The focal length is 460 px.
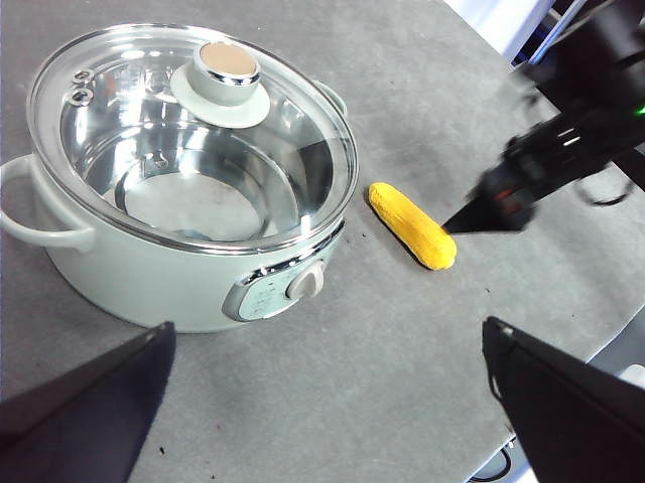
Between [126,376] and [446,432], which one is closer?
[126,376]

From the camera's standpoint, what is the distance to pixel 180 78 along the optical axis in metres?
0.319

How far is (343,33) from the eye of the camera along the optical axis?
804 millimetres

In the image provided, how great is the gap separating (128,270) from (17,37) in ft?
1.336

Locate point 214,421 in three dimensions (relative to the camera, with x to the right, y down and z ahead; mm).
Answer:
(-91, 141, 360)

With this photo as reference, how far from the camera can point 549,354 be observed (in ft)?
0.348

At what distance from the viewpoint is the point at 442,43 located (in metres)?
0.921

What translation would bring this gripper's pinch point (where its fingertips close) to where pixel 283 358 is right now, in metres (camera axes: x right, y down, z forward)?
(-0.042, 0.078, 0.279)

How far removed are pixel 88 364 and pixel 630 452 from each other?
0.355ft

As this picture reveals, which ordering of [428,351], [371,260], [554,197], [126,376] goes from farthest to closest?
[554,197] > [371,260] > [428,351] > [126,376]

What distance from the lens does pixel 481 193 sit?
0.478 m

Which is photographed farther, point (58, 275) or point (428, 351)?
point (428, 351)

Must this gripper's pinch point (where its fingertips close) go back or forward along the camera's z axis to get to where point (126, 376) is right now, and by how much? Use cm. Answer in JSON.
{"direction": "back", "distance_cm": 2.9}

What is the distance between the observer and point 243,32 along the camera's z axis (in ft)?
2.286

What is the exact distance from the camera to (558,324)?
561 millimetres

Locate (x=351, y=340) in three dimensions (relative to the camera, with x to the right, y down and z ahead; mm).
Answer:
(21, 96, 447)

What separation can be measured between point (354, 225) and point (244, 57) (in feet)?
0.857

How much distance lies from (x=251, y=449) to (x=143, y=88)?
1.010 ft

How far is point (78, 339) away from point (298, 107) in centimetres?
27.4

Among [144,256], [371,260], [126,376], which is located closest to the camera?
[126,376]

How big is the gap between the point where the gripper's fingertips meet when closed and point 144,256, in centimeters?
19.6

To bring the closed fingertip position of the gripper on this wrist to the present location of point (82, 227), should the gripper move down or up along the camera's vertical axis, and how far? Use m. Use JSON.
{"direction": "up", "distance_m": 0.036}

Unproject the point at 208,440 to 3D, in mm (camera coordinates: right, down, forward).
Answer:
(-93, 152, 351)

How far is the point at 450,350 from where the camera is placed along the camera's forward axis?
482 mm

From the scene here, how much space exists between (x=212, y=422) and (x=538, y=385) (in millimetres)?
310

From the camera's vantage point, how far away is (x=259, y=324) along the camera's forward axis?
0.422 m

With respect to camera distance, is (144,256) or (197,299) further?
(197,299)
